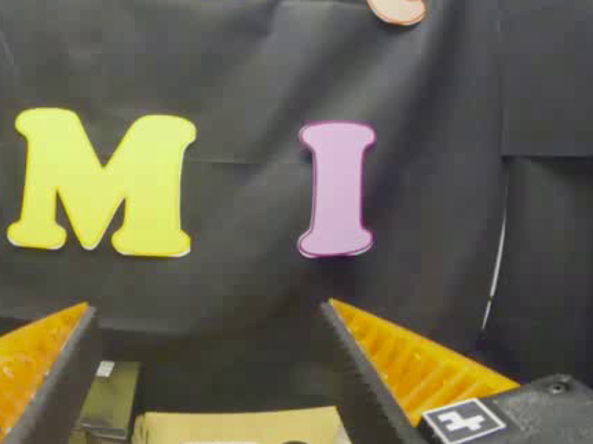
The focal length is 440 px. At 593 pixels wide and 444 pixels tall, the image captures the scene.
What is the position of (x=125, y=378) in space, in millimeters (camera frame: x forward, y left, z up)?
(610, 243, -290)

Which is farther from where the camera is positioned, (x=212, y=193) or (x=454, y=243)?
(x=454, y=243)

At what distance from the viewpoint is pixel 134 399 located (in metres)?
0.563

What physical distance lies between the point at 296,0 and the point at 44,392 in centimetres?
94.0

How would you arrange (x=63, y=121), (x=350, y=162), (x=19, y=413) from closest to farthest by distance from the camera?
(x=19, y=413) < (x=63, y=121) < (x=350, y=162)

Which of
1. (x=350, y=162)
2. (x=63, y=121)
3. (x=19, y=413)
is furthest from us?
(x=350, y=162)

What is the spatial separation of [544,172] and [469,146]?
196 mm

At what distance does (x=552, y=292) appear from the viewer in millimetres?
852

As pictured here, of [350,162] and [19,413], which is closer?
[19,413]

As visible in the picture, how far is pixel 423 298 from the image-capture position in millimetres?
966

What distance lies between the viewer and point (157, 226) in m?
0.820

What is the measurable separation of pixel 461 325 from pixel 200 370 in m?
0.610

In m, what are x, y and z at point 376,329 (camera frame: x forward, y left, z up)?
(0.137, -0.026, -0.040)

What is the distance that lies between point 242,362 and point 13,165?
0.651 metres

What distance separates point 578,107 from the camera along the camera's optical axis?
2.535 feet

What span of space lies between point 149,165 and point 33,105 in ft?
0.886

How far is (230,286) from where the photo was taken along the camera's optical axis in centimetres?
86.2

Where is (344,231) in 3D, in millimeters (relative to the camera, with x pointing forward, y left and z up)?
(900, -98, -24)

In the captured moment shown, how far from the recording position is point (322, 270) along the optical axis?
2.962 feet

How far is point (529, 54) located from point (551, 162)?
11.54 inches

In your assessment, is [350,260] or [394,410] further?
[350,260]

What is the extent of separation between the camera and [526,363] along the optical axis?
879 millimetres

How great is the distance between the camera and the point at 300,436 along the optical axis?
762 mm
